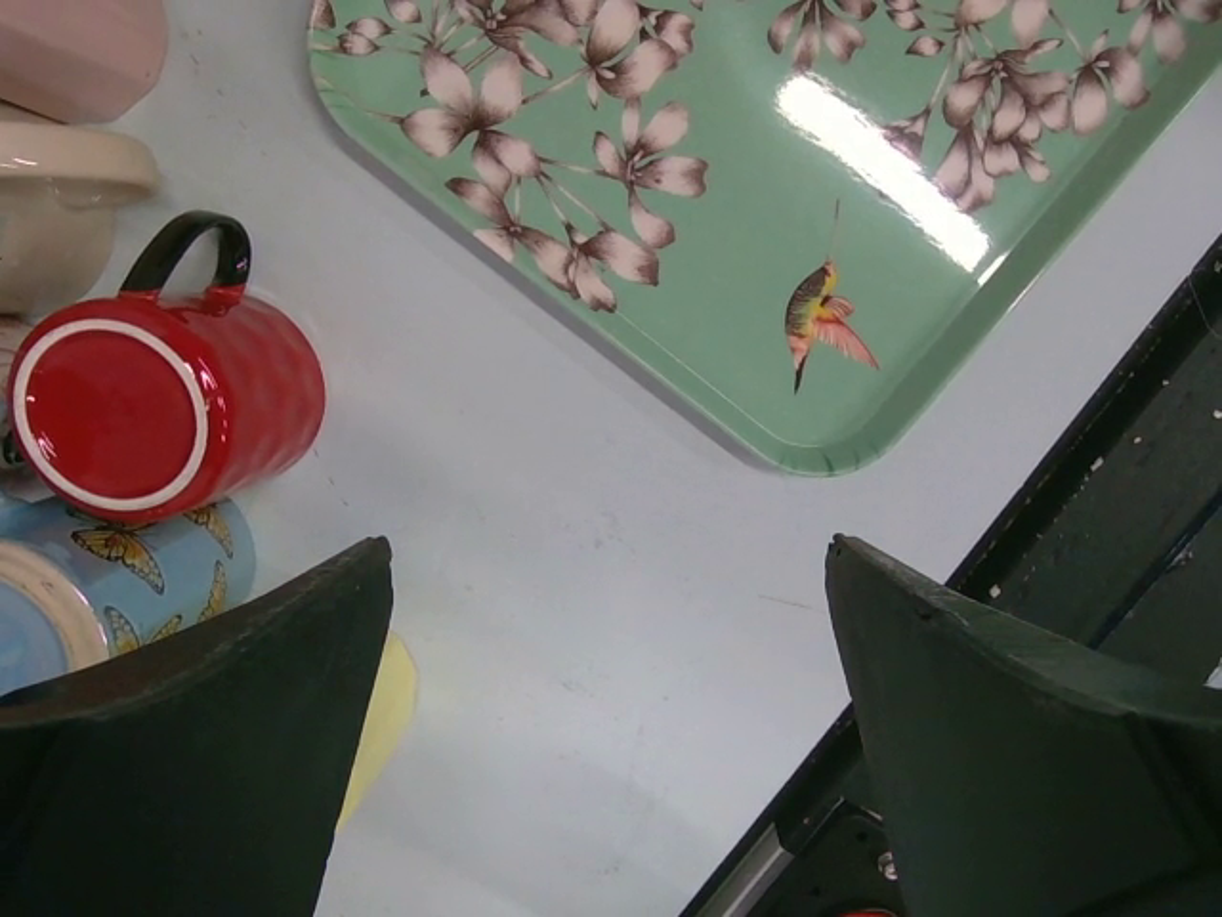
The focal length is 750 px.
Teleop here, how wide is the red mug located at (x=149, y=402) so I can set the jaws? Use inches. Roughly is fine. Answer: Best guess: 3 in.
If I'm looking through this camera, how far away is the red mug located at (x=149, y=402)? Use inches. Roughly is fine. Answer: I'd estimate 10 in.
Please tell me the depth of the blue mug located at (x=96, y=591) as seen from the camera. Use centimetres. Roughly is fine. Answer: Looks like 26 cm.
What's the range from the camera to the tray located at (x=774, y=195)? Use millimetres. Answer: About 323 mm.
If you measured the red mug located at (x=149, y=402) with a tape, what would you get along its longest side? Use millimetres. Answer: Probably 112 mm.
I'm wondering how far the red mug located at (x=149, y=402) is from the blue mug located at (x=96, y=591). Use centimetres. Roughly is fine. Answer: My estimate is 7 cm.
